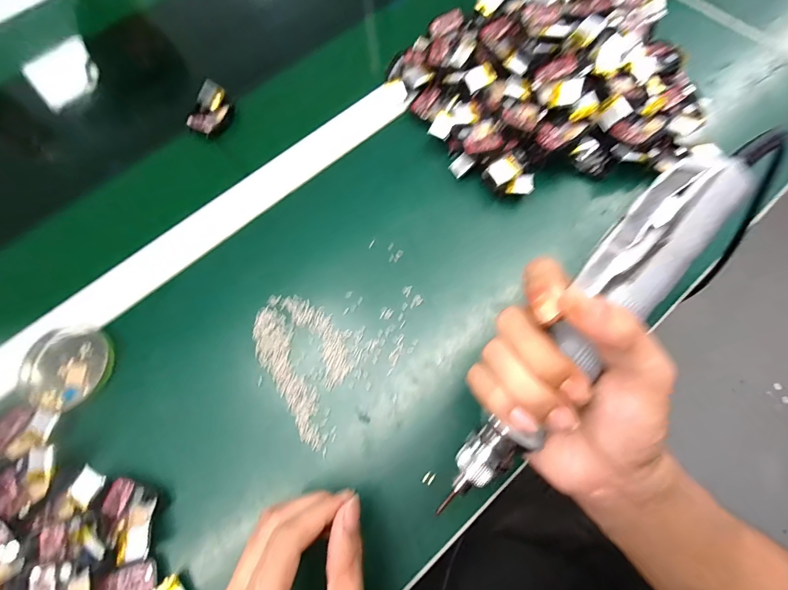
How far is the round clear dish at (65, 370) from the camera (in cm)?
28.6
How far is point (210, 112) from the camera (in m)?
0.364
